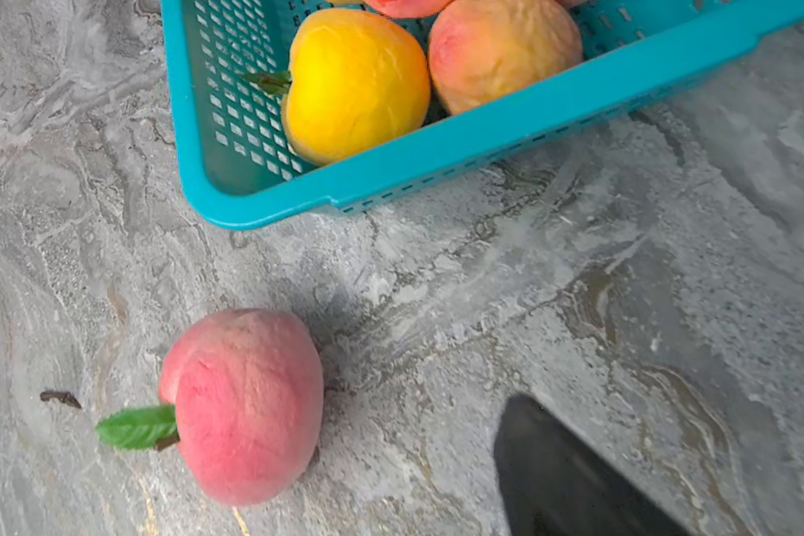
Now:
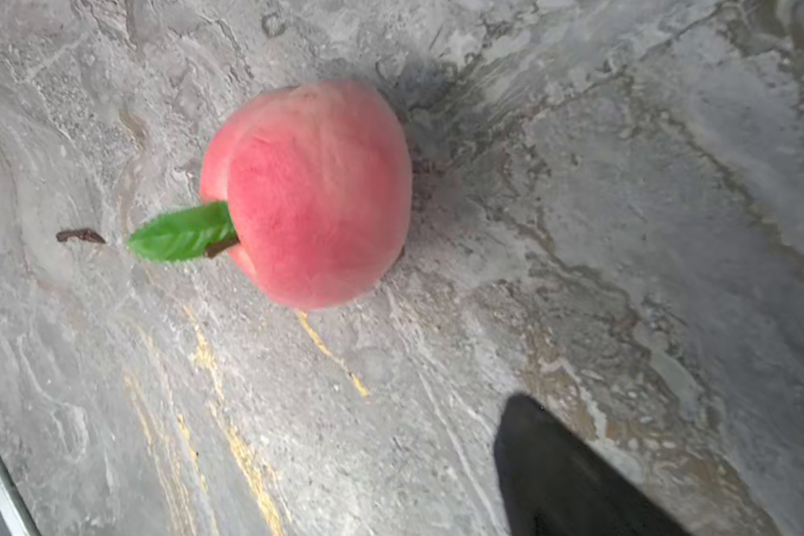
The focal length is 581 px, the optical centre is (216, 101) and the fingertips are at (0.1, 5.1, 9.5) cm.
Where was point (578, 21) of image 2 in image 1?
[462, 284]
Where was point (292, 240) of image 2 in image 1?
[217, 451]
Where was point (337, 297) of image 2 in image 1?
[253, 500]
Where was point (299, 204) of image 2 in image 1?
[224, 423]
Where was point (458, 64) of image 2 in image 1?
[373, 302]
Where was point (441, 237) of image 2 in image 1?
[348, 450]
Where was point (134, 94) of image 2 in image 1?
[121, 276]
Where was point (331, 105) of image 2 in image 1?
[259, 341]
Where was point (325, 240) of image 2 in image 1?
[242, 455]
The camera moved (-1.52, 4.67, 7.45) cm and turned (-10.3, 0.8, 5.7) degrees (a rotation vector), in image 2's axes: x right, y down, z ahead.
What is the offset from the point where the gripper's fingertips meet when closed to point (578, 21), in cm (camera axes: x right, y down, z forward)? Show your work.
In image 1: (462, 284)
Lens distortion: small, but non-square pixels can throw off triangulation
Depth ≈ 21.5 cm
Right of the camera ≈ 13.4 cm
Down from the camera ≈ -2.8 cm
From the fingertips = (right, down, depth) - fingertips = (13.4, -2.8, 21.5) - (0.1, 5.1, 9.5) = (13.3, -7.9, 12.0) cm
Between the fingers? no
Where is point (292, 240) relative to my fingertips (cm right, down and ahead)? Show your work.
In image 1: (217, 451)
Lens distortion: small, but non-square pixels can throw off triangulation
Depth ≈ 17.4 cm
Right of the camera ≈ 2.3 cm
Down from the camera ≈ 3.9 cm
From the fingertips = (right, down, depth) - fingertips = (2.3, 3.9, 17.4) - (0.1, 5.1, 9.5) = (2.2, -1.2, 7.9) cm
Between the fingers? no
